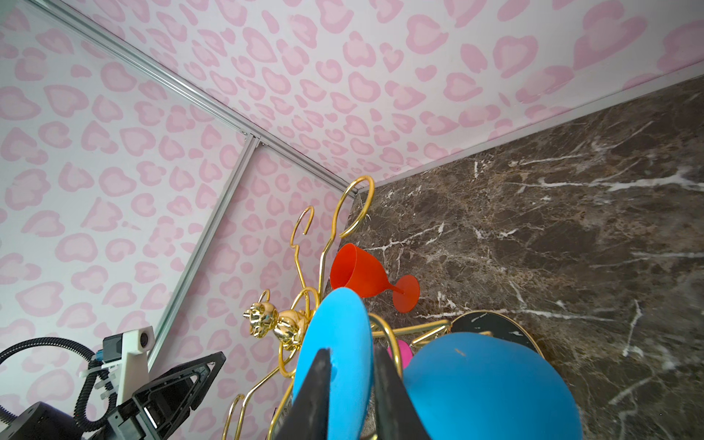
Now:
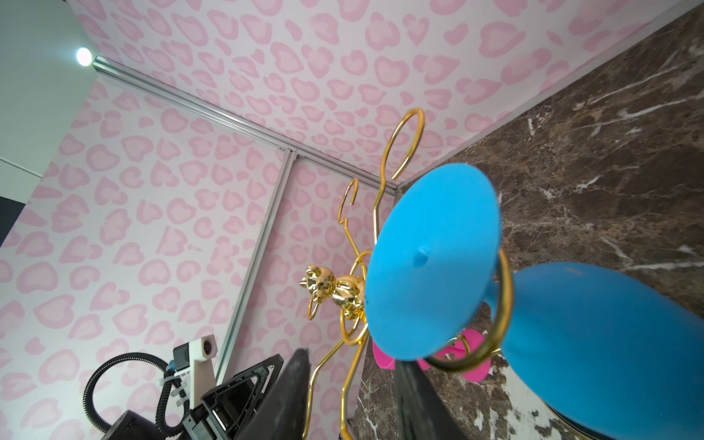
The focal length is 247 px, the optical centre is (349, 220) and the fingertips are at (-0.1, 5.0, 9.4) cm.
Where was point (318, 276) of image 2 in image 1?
[261, 312]
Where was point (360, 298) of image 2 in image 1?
[299, 336]
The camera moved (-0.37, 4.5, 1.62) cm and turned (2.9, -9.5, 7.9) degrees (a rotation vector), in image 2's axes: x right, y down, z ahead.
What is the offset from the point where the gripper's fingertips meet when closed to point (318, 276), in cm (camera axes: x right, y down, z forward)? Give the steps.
Same point in image 1: (261, 312)
Lens distortion: small
Without the rotation = (261, 312) rotated by (-2.9, 9.5, -7.9) degrees = (317, 331)
Disparity in y = 331 - 276 = 55 px
Pixels from centre = 331 - 220 = 111 px
Depth = (focal length * move down - pixels from centre * move ahead) / disparity = (247 * 4.5 - 111 * 1.62) / 55 = (1111.5 - 179.82) / 55 = 931.68 / 55 = 16.9 cm
Right of the camera ~ -2.1 cm
Down from the camera ~ 3.6 cm
Offset = (right, down, depth) - fingertips = (-2.1, 3.6, 16.9) - (-0.1, 5.0, 9.4) = (-2.0, -1.4, 7.5) cm
Would the fingertips close on that exact spot? no
